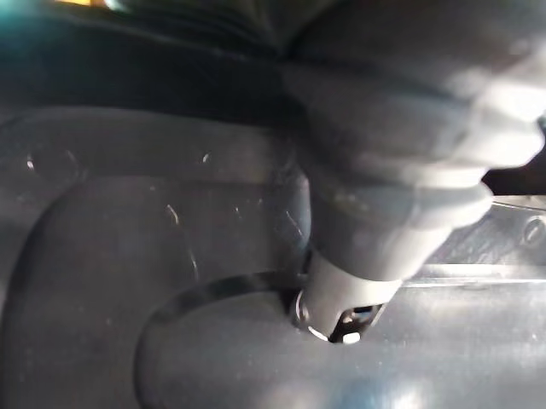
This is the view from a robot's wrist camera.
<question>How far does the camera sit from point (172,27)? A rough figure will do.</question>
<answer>Estimated at 10 cm.</answer>
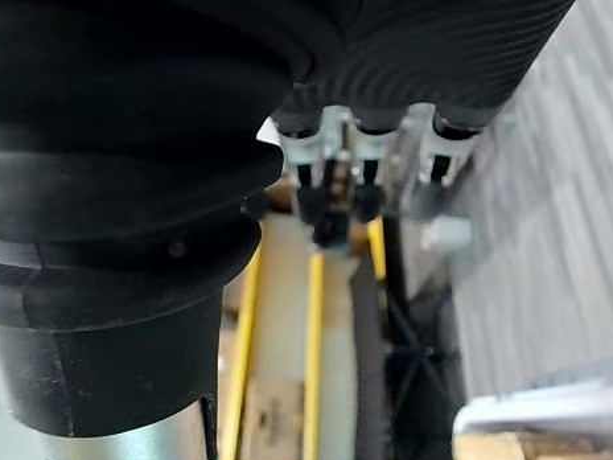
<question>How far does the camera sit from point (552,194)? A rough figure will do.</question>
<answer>Estimated at 99 cm.</answer>
